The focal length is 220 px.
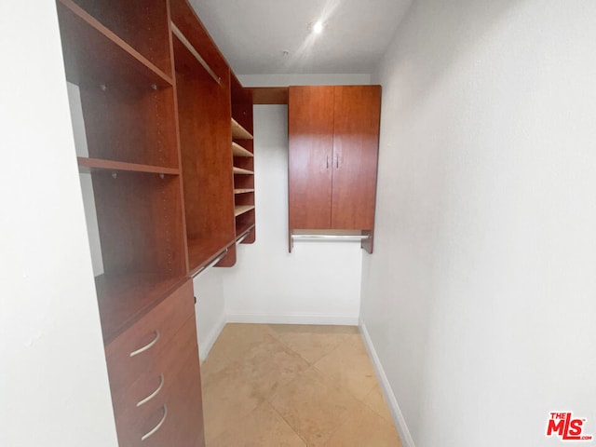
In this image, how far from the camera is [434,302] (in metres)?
1.03

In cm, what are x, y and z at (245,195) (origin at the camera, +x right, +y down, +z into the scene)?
(-55, -30, 226)

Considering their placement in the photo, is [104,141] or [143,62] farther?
[104,141]

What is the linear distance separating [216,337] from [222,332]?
3.8 inches

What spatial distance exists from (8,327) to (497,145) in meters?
1.19

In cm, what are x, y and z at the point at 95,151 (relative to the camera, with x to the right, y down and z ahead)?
(-81, -29, 87)

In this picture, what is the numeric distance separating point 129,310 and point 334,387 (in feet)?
5.37

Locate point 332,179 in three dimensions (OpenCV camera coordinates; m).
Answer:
(0.31, -0.39, 1.92)

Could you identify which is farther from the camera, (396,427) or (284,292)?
(284,292)

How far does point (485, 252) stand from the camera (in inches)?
29.3

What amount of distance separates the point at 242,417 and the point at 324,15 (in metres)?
2.69

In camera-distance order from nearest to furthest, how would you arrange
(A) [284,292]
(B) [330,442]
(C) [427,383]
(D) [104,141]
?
(D) [104,141]
(C) [427,383]
(B) [330,442]
(A) [284,292]

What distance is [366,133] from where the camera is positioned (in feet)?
6.04

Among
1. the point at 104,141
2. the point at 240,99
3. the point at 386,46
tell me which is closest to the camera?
the point at 104,141

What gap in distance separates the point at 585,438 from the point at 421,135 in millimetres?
1169

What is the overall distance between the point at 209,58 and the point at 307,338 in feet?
8.14

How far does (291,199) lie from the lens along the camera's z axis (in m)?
1.95

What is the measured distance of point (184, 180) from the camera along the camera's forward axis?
5.10ft

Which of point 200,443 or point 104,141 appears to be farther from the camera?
point 200,443

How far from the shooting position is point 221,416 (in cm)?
148

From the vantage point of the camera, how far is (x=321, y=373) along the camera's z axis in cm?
182

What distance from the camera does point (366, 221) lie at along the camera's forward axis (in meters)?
1.97

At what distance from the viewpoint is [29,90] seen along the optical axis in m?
0.33
